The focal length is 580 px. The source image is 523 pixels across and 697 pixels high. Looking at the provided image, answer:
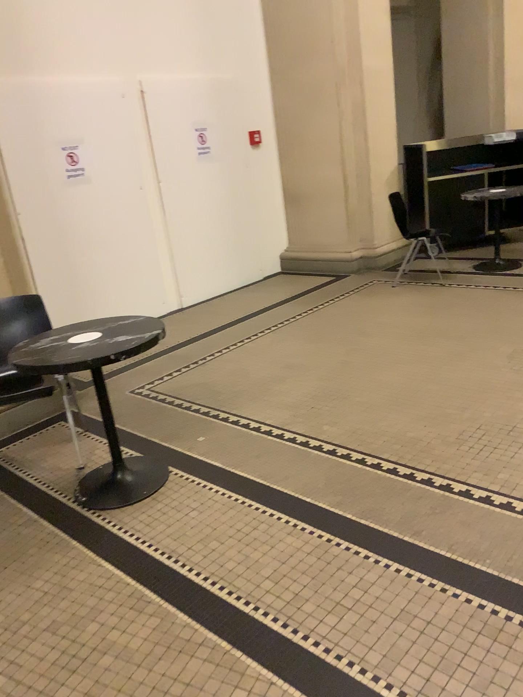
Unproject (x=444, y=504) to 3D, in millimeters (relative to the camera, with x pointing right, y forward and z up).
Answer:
(705, 2219, -625)

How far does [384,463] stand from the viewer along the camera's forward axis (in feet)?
8.42

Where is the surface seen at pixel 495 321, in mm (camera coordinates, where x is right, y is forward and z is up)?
(1668, 4094, 139)

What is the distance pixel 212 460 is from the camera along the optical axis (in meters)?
2.79

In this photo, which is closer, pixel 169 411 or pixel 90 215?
pixel 169 411

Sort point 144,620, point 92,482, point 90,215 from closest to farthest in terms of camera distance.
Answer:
point 144,620 < point 92,482 < point 90,215

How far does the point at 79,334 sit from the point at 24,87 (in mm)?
2830

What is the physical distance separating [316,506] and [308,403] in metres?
0.98

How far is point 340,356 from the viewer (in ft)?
12.7

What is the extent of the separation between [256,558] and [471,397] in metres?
1.54

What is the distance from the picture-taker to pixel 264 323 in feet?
15.7

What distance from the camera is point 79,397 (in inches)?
142

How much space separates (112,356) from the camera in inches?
90.3

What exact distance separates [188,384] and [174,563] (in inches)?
68.5

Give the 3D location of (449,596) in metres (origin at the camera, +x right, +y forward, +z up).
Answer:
(0.58, 1.78, -0.79)

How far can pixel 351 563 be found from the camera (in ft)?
6.49

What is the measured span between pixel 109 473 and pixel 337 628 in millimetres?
1434

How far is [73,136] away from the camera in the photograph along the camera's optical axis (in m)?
4.74

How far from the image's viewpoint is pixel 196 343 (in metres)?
4.52

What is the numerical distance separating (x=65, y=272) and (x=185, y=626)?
3.59 metres

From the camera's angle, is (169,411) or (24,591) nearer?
(24,591)

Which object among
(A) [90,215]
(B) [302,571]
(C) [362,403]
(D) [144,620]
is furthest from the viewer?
(A) [90,215]
